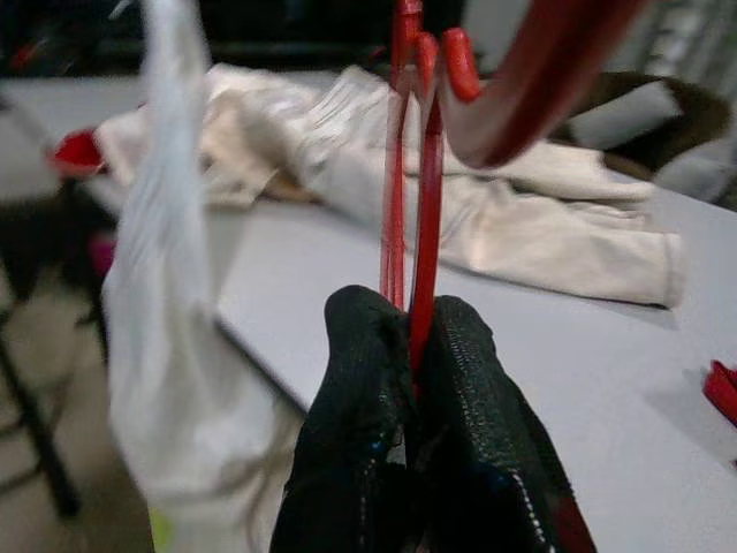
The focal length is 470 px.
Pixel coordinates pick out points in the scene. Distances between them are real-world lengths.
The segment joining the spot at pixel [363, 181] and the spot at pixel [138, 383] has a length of 25.7 centimetres.
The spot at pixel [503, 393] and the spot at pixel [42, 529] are 106.6 centimetres apart.
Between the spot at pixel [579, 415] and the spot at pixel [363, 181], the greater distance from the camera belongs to the spot at pixel [363, 181].
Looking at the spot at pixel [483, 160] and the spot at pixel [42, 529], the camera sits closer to the spot at pixel [483, 160].
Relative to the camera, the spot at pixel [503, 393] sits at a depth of 6.6 centimetres.
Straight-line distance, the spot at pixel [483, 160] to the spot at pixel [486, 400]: 3.5 centimetres.
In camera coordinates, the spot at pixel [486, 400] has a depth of 6.3 centimetres.
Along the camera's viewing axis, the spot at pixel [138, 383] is 34.9 centimetres out.
